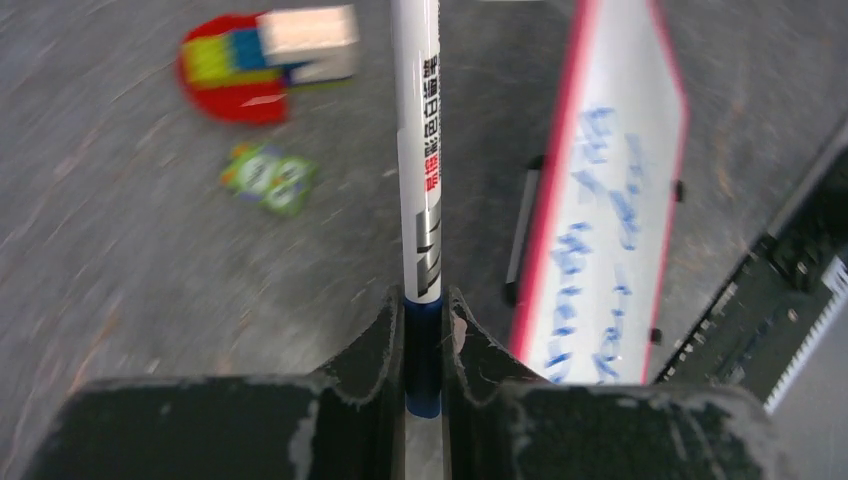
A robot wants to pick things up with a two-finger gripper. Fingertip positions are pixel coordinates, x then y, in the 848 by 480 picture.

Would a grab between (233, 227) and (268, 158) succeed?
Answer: No

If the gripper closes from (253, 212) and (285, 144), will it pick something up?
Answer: Yes

